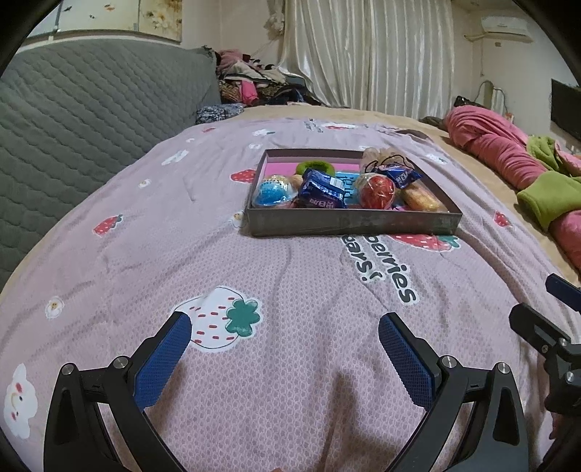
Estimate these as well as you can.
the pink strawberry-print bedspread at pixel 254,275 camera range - 0.211 metres.
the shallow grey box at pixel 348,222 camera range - 0.261 metres.
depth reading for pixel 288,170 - 0.402 metres.
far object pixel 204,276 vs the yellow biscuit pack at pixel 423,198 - The yellow biscuit pack at pixel 423,198.
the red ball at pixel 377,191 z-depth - 0.266 metres.
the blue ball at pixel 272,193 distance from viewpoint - 0.258 metres.
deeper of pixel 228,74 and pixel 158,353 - Pixel 228,74.
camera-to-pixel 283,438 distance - 0.100 metres.
